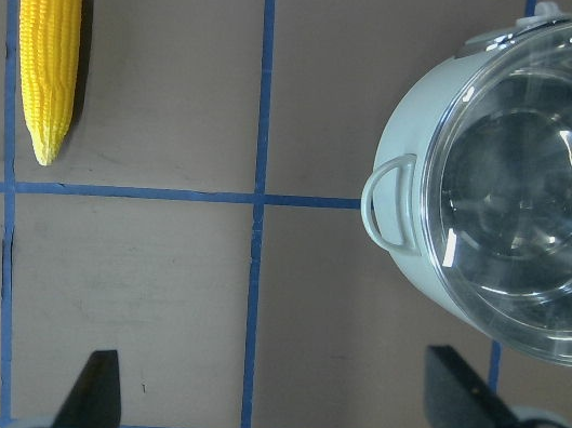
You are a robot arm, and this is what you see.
If arms enter from the left and right edges of the photo and the nearer arm always does the grasp, should the left arm take the lid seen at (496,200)?
=> No
To push the lid off the nearer of the photo's left and right edges, which side of it do I poke, left or right?
=> Left
